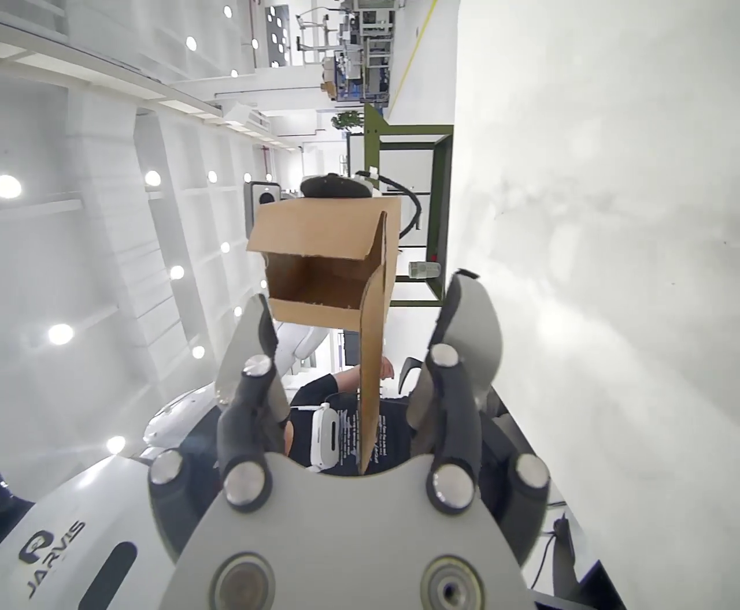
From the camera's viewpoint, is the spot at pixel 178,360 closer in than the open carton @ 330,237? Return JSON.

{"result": false}

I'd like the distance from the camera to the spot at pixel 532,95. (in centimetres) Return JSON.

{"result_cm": 27.2}

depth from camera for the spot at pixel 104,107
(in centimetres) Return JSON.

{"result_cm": 328.1}

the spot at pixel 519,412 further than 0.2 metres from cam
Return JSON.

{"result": true}

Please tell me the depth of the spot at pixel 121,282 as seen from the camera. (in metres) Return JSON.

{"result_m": 3.701}

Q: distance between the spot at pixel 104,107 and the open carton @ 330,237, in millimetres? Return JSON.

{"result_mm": 5087}

